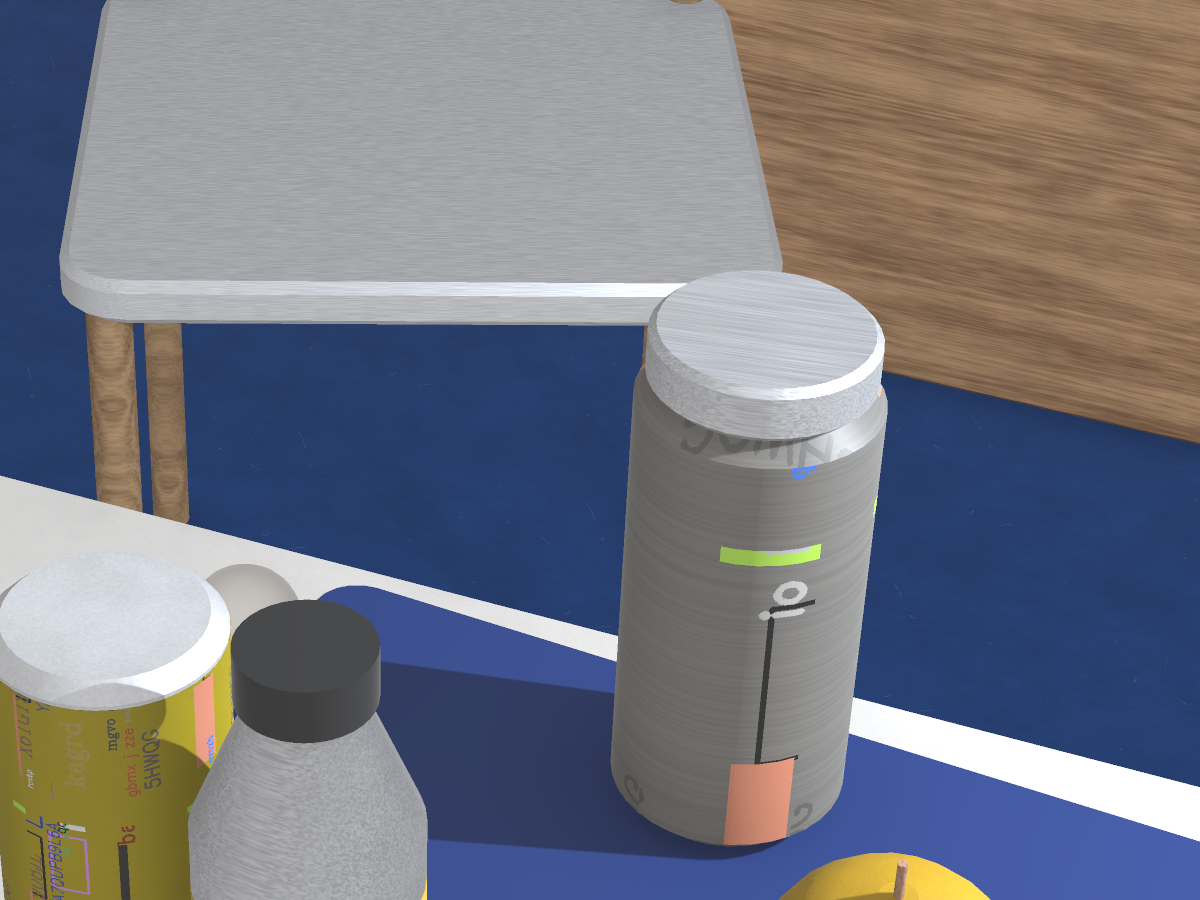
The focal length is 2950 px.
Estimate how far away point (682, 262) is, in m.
1.793
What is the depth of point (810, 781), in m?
0.765
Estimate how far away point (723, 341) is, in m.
0.709
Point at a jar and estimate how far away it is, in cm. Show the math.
Pixel: (746, 554)
Endpoints: (719, 845), (772, 271)
Size in pixels = sqrt((772 - 719)^2 + (845 - 271)^2) = 576 px
Real size: about 15.2 cm
Depth = focal length * real size / size in pixels = 2950 * 15.2 / 576 = 77.8 cm
